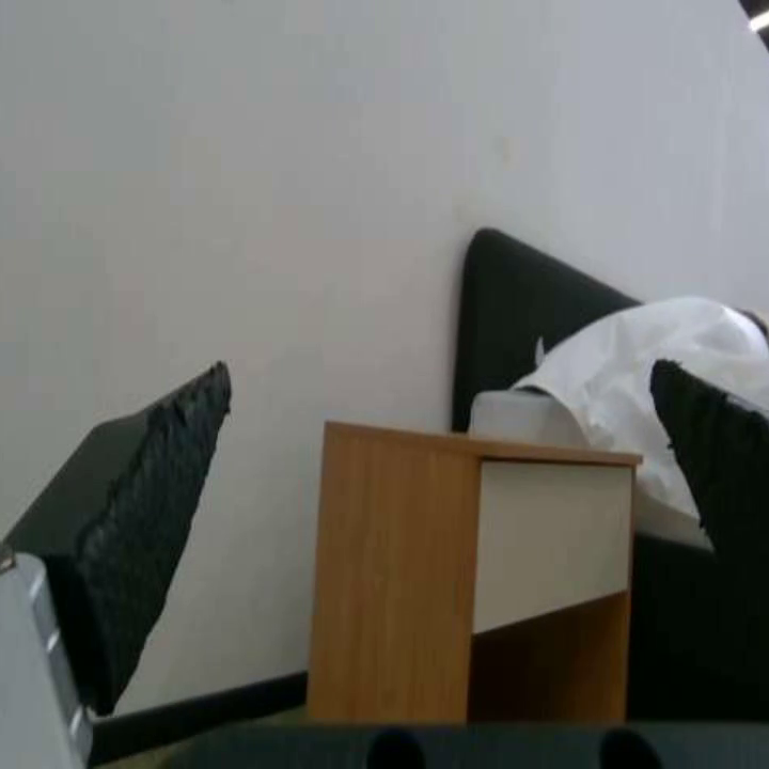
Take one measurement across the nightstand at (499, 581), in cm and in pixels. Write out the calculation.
Real size ≈ 46.3 cm
Edges: (316, 571), (629, 589)
Apparent size = √((629 − 316)² + (589 − 571)²) = 314 px
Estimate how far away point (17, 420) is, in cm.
68.3
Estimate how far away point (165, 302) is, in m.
0.801
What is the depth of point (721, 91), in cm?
205.3
